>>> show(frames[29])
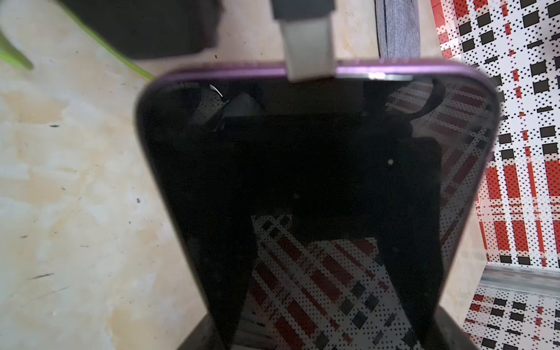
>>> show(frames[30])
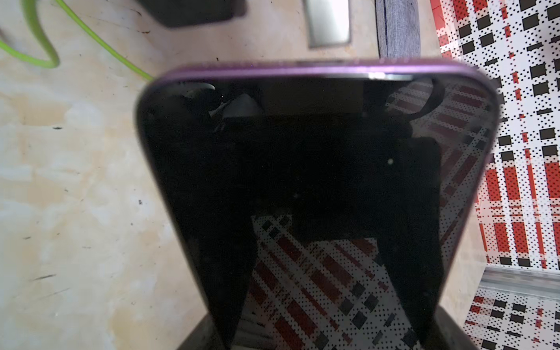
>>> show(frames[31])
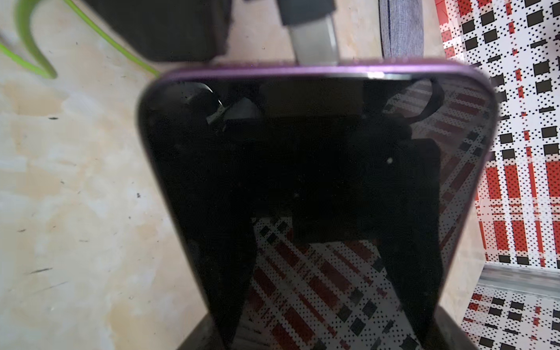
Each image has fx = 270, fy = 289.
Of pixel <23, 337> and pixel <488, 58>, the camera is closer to pixel <23, 337>.
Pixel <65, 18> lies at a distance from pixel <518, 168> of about 67.1 cm.
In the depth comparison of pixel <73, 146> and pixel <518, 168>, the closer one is pixel <73, 146>.
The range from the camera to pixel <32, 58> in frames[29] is 15.7 cm.
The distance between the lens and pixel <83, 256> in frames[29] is 15.8 cm.
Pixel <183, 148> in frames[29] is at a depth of 6.6 cm.
